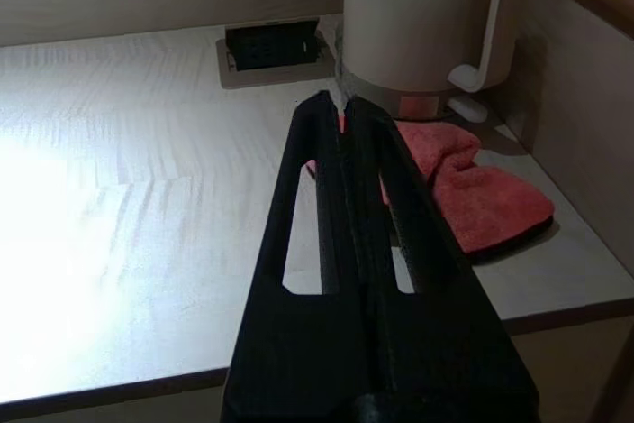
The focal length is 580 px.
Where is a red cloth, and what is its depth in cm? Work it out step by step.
Position in the image: (495, 208)
Endpoints: (446, 123), (515, 240)
Size in the image = √((515 - 446)² + (240 - 123)²) = 136 px
True size ≈ 10.9 cm
Depth = focal length × true size / size in the image = 580 × 10.9 / 136 = 46.5 cm
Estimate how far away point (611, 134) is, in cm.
42.1
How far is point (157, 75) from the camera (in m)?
0.689
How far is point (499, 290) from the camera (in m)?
0.414
